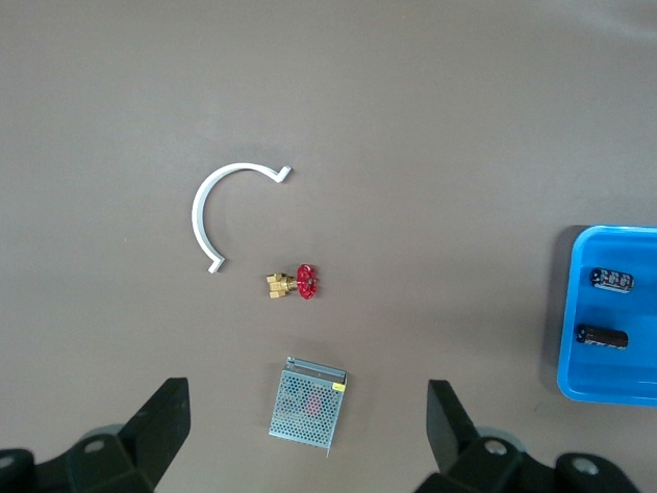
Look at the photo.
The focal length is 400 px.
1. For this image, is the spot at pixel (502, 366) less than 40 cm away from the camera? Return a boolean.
False
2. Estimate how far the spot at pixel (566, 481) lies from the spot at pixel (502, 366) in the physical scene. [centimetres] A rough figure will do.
59 cm.
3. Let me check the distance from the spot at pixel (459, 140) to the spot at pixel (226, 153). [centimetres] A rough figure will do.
35 cm.
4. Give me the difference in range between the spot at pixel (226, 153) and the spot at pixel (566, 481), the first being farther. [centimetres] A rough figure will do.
53 cm.
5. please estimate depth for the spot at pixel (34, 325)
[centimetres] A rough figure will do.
68 cm.
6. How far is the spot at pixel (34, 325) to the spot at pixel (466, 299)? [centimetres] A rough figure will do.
71 cm.
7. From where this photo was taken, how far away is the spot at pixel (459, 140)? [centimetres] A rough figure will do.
59 cm.
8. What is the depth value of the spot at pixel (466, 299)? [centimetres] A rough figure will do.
62 cm.
